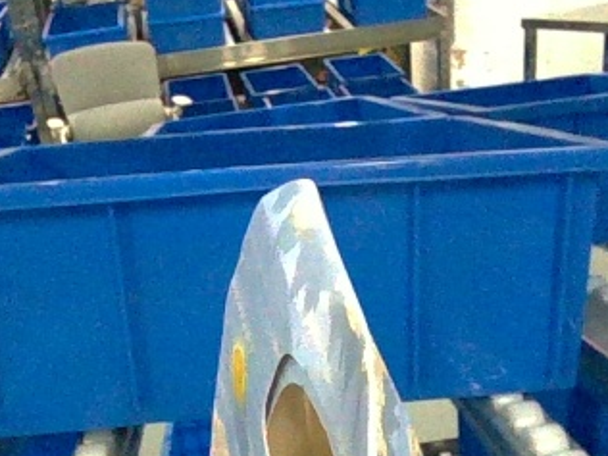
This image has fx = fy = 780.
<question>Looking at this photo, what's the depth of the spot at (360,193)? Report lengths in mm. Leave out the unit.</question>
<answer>508</answer>
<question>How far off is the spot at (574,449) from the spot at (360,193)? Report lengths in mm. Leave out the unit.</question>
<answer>212</answer>
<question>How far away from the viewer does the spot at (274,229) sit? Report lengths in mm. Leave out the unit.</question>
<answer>149</answer>
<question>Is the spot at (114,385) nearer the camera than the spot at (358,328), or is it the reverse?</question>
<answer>spot at (358,328)</answer>
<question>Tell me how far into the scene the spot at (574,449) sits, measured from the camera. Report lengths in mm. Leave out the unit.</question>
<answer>480</answer>
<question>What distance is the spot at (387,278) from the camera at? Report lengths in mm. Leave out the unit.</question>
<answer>529</answer>
